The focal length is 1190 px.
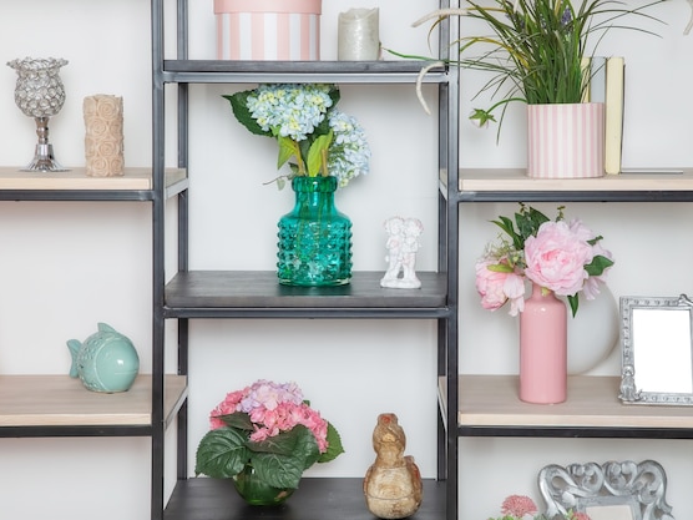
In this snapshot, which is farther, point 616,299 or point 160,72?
point 616,299

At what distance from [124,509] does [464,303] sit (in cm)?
93

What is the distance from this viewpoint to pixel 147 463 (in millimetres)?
2789

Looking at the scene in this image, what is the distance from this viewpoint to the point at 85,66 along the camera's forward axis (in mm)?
2708

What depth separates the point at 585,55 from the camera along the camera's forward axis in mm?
2704

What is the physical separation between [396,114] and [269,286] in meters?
0.52

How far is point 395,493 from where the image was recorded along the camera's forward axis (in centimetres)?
248

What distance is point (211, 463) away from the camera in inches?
97.6

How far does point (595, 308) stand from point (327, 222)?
62cm

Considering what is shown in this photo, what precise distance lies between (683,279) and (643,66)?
50 cm

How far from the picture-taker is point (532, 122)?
240 cm

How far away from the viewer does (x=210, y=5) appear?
2.71 m

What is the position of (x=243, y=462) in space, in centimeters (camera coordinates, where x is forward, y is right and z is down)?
(249, -22, 42)

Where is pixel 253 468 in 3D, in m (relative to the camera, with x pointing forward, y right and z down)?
(2.50, -0.19, 0.44)

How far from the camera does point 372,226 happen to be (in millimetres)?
2744

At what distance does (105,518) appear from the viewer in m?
2.79

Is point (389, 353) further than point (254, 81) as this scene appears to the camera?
Yes

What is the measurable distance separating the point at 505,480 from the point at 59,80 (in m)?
1.37

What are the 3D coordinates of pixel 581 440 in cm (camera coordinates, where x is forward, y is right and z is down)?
(279, 55, 42)

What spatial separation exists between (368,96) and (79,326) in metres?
0.85
